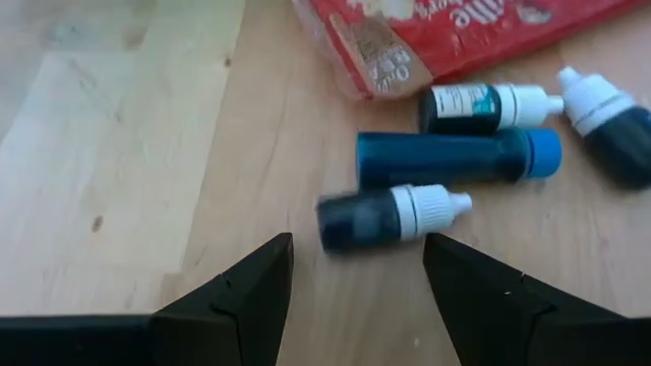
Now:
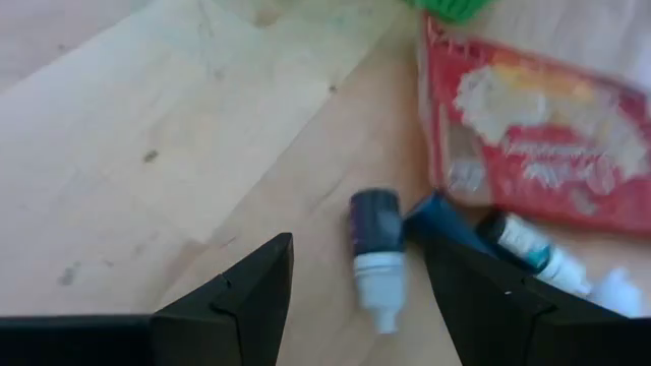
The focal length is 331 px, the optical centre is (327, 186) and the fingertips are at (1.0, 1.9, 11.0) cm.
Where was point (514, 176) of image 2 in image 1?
[446, 34]
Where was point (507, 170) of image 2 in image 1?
[436, 33]
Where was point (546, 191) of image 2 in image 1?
[488, 26]
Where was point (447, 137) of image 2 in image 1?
[352, 41]
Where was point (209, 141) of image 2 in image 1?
[140, 180]
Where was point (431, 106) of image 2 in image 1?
[321, 21]
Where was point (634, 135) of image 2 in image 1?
out of view
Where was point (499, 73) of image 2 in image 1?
out of view
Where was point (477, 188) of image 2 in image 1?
[409, 72]
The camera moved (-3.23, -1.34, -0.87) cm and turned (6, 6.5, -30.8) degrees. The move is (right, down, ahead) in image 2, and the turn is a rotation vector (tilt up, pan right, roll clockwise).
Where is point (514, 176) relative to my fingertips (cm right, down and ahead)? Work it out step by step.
Same point in image 1: (446, 34)
Lens distortion: small
With the camera's turn undone = (446, 34) rotated by (-6, -6.5, 30.8) degrees = (451, 144)
Shift in x = 451 − 514 = -63 px
Pixels from centre = 451 − 327 = 124 px
Depth = (focal length × move right − pixels from centre × move ahead) ÷ shift = (331 × (-3.23) − 124 × (-0.87)) ÷ (-63) = (-1069.13 − (-107.88)) ÷ (-63) = -961.25 ÷ (-63) = 15.3 cm
Right of the camera = (x − centre x) × depth ÷ focal length = (514 − 327) × 15.3 ÷ 331 = 8.6 cm
Down from the camera = (y − centre y) × depth ÷ focal length = (176 − 186) × 15.3 ÷ 331 = -0.5 cm
From the fingertips = (right, down, depth) − fingertips = (8.6, -0.5, 15.3) − (1.0, 1.9, 11.0) = (7.6, -2.4, 4.3) cm
Between the fingers? no
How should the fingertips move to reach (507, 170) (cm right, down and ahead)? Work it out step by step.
Same point in image 1: (436, 33)
Lens distortion: small
With the camera's turn undone = (436, 33) rotated by (-6, -6.5, 30.8) degrees = (444, 138)
Shift in x = 444 − 507 = -63 px
Pixels from centre = 444 − 327 = 117 px
Depth = (focal length × move right − pixels from centre × move ahead) ÷ shift = (331 × (-3.23) − 117 × (-0.87)) ÷ (-63) = (-1069.13 − (-101.79)) ÷ (-63) = -967.34 ÷ (-63) = 15.4 cm
Right of the camera = (x − centre x) × depth ÷ focal length = (507 − 327) × 15.4 ÷ 331 = 8.4 cm
Down from the camera = (y − centre y) × depth ÷ focal length = (170 − 186) × 15.4 ÷ 331 = -0.7 cm
From the fingertips = (right, down, depth) − fingertips = (8.4, -0.7, 15.4) − (1.0, 1.9, 11.0) = (7.4, -2.6, 4.4) cm
Between the fingers? no
